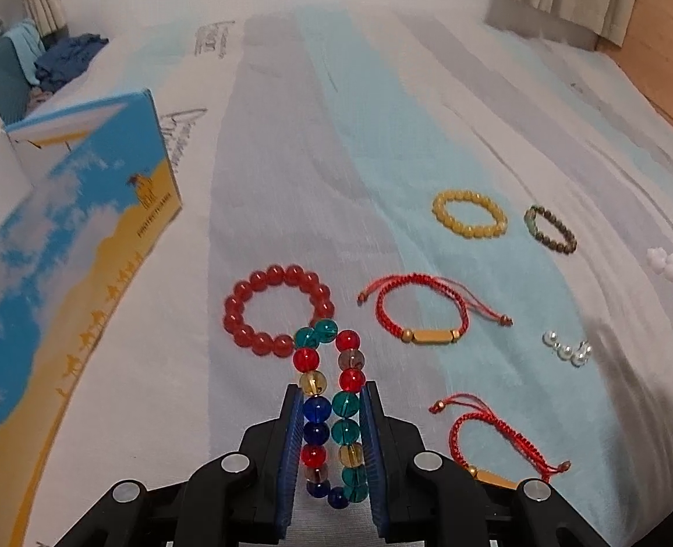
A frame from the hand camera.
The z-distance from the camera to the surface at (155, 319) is 0.227 meters.
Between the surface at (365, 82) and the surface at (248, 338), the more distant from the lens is the surface at (365, 82).
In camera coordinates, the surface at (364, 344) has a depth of 0.225 meters.
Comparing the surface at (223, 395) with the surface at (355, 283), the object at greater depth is the surface at (355, 283).
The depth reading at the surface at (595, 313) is 0.251 meters.
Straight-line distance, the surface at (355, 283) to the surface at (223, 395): 0.120 meters.
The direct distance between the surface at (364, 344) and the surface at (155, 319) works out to 0.145 meters.
